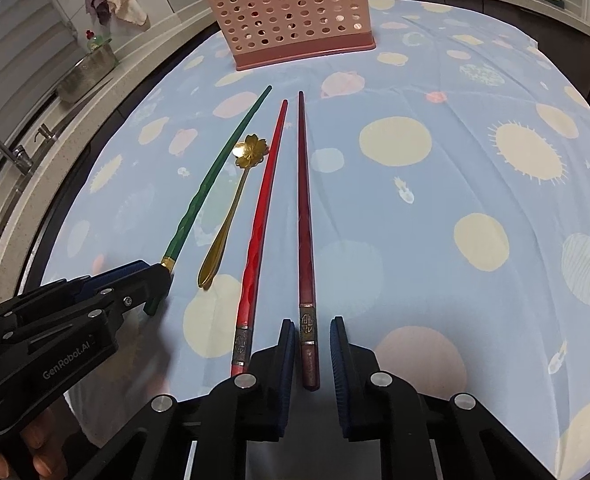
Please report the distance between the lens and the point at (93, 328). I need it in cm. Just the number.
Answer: 8.0
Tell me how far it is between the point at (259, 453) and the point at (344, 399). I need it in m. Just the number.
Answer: 0.066
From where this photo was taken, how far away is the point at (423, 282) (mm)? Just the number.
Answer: 120
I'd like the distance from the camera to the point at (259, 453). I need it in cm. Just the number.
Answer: 9.8
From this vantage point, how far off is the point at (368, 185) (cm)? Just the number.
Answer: 15.8
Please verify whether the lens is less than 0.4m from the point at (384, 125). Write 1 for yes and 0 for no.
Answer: 1
